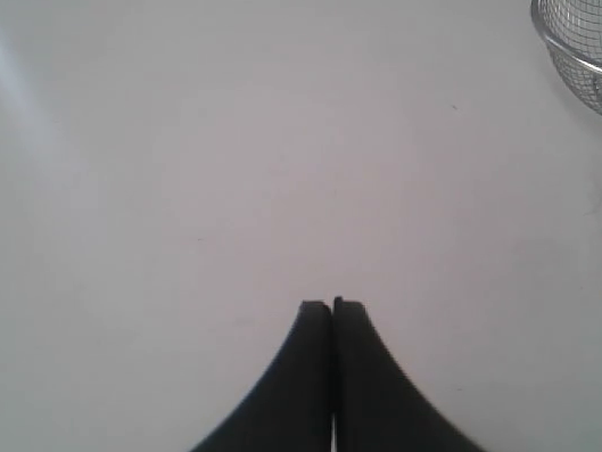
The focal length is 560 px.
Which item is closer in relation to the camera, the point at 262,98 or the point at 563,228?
the point at 563,228

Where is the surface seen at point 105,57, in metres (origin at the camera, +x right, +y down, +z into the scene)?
(-0.177, -0.153, 0.511)

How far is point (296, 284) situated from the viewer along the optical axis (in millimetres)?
295

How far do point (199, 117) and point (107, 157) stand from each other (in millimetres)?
72

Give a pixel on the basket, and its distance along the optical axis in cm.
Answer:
[553,37], 32.6 cm

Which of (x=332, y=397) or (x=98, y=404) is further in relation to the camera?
(x=98, y=404)

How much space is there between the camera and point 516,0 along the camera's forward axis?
511mm

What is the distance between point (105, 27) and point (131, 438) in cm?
44.0

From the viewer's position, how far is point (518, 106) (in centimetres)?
39.1

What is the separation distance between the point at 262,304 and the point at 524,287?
131 mm

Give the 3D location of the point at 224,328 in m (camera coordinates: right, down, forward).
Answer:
(-0.037, 0.050, 0.279)

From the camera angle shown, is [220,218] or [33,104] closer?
[220,218]

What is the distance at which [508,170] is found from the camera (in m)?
0.343

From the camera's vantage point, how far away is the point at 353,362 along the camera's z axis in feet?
0.298

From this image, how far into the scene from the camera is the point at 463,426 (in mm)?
231

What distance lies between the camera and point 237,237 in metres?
0.324

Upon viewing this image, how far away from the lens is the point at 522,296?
0.274 m

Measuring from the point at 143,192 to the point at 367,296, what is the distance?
166mm
